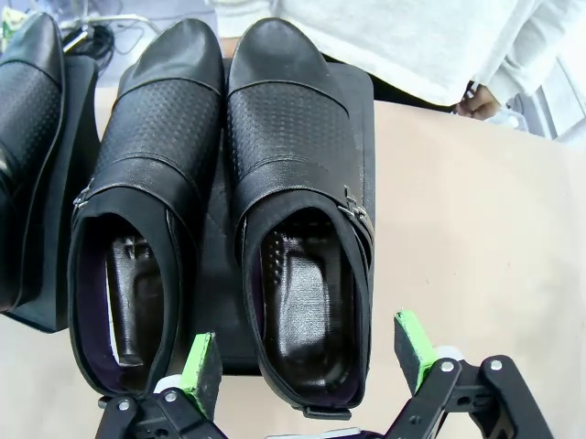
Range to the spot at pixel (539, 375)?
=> Approx. 325 mm.
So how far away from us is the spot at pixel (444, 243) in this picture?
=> Approx. 345 mm.
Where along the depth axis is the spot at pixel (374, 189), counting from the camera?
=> Approx. 248 mm.
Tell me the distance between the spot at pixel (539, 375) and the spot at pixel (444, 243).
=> Approx. 251 mm.
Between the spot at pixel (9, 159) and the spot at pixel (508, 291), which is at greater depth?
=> The spot at pixel (508, 291).
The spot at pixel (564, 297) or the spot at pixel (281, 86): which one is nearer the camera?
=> The spot at pixel (281, 86).
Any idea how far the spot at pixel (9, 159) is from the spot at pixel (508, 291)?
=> Approx. 519 mm.
